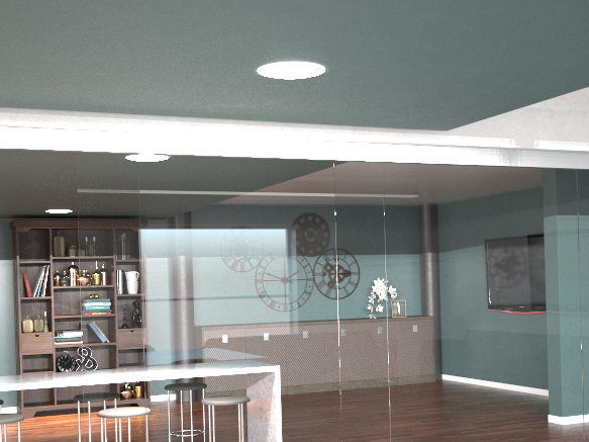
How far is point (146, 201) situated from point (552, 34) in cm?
205

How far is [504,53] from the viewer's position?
3.11 m

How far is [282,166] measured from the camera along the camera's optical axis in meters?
4.45

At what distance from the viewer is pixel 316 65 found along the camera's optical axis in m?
3.22

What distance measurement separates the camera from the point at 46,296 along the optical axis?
916 centimetres

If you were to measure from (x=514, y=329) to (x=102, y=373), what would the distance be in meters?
2.26

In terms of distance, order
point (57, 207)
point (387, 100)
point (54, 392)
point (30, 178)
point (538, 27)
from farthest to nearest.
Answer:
point (54, 392) > point (57, 207) > point (30, 178) > point (387, 100) > point (538, 27)

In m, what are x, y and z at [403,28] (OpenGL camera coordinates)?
(0.34, 0.59, -2.80)

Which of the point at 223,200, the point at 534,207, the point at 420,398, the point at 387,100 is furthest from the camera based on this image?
the point at 534,207

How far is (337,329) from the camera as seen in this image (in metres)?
4.50

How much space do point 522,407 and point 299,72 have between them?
2.58 metres

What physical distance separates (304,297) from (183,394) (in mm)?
765

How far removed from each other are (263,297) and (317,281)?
11.9 inches

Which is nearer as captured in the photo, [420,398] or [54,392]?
[420,398]

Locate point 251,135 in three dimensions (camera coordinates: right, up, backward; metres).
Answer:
(-0.20, 0.40, -4.30)

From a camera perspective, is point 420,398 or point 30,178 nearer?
point 420,398

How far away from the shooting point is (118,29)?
276 cm

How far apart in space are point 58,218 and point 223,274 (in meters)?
5.89

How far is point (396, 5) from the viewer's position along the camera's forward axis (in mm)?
2564

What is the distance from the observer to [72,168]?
5796mm

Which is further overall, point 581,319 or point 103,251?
point 581,319

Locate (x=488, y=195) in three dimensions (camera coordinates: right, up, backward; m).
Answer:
(1.07, 0.14, -4.90)

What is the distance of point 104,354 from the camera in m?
4.06
